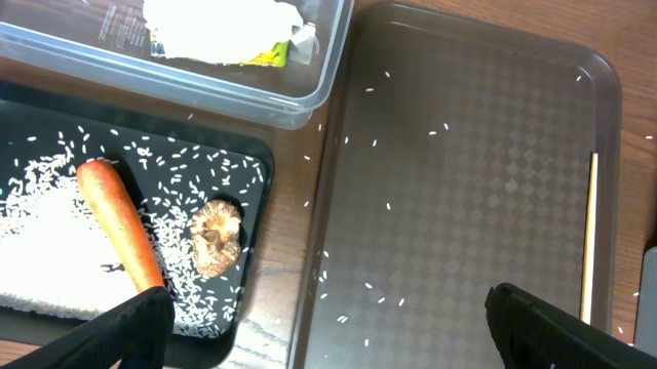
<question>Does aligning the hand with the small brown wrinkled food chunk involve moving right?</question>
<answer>No.</answer>
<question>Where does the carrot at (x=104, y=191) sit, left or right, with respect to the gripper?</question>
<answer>Left.</answer>
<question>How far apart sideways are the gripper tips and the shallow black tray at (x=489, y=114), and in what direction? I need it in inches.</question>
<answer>6.4 inches to the right.</answer>
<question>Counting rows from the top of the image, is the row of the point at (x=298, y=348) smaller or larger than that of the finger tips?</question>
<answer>Larger.</answer>
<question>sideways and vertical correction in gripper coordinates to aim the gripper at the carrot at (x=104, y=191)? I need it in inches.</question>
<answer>7.2 inches to the left, 1.9 inches down.</answer>
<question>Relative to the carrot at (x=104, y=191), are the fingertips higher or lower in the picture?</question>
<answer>Lower.</answer>
